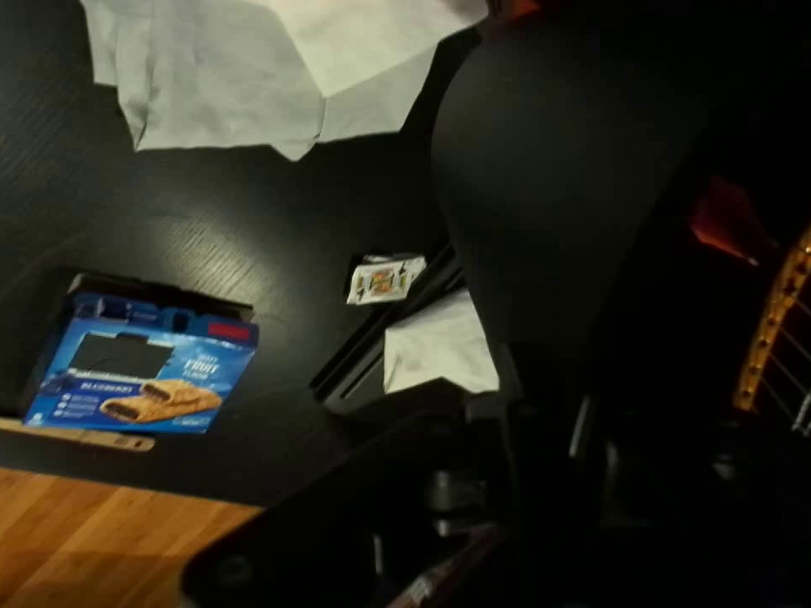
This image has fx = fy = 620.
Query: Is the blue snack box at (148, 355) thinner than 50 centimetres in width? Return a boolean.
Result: true
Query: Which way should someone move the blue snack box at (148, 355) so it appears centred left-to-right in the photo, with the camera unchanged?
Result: right
